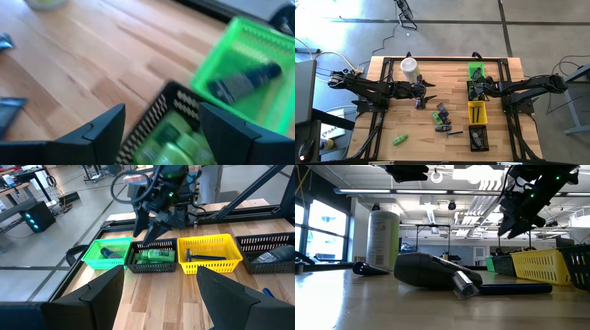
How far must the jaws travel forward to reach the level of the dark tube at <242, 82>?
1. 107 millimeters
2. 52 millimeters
1.

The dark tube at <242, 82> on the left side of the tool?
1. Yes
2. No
2.

